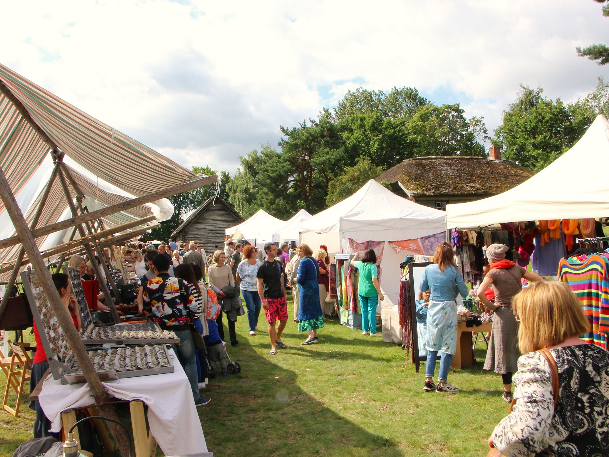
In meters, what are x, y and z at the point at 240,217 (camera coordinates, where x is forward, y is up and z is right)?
(32.68, 0.76, -4.61)

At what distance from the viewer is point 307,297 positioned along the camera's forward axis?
303 inches

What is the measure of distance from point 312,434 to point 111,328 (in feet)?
7.76

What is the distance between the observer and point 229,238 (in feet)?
73.6

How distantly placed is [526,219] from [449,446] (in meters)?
2.75

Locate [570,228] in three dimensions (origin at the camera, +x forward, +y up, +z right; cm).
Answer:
(697, 0, 401)

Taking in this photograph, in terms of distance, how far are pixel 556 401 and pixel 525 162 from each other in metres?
43.4

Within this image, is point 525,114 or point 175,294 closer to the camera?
point 175,294

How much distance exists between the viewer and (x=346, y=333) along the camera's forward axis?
8.82 metres

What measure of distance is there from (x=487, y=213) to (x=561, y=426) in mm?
4435

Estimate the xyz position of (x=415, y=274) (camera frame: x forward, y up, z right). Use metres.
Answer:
(6.01, -0.60, 1.45)

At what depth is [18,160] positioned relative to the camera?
484cm

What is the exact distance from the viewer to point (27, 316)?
166 inches

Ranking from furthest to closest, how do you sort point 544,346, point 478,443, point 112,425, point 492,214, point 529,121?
1. point 529,121
2. point 492,214
3. point 478,443
4. point 112,425
5. point 544,346

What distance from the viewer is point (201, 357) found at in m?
5.65

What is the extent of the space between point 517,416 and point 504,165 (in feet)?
119

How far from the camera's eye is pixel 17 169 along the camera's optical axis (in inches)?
200

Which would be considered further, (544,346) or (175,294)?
(175,294)

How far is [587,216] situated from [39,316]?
5103 mm

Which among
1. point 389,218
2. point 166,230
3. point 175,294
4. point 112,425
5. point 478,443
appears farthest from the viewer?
point 166,230

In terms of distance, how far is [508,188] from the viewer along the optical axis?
31401 mm

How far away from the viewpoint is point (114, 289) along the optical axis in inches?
292

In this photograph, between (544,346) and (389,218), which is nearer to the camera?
(544,346)
